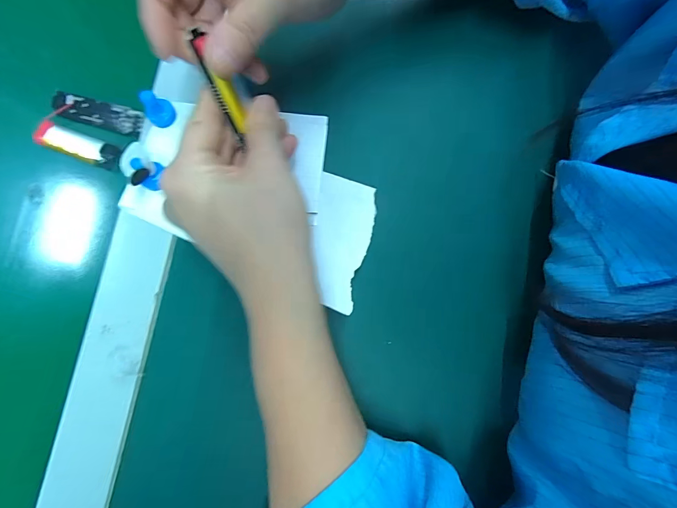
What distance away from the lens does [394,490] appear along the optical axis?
164 millimetres

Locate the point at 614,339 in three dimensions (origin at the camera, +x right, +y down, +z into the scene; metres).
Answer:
(0.110, 0.034, 0.141)

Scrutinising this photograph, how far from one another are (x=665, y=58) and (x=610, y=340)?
0.144 metres

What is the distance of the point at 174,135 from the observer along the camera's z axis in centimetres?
24.6

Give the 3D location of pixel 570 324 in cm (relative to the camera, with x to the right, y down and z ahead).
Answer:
(10.7, 3.2, 16.3)

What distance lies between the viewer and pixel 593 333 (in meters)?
0.150

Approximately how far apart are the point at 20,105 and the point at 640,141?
1113 millimetres

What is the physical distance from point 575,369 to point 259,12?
21.8 centimetres

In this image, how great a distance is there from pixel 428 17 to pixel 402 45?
0.030 m

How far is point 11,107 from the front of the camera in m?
0.795

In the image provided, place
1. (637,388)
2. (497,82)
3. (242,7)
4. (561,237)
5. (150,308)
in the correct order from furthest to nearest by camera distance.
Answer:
(497,82) > (150,308) > (561,237) > (242,7) > (637,388)

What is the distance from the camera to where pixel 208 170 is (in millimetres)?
169

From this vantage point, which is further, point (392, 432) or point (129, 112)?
point (129, 112)

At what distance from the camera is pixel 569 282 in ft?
0.606

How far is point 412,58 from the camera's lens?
0.264 m

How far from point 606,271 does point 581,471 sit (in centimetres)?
9.1

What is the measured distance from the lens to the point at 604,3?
219 mm

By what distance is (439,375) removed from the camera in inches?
8.91

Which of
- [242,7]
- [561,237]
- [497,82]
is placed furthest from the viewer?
[497,82]

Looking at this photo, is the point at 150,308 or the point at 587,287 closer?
the point at 587,287

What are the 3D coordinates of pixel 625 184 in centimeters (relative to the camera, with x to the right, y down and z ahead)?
(13.5, -3.3, 16.6)

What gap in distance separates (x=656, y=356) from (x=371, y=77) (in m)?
0.236

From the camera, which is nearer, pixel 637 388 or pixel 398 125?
pixel 637 388
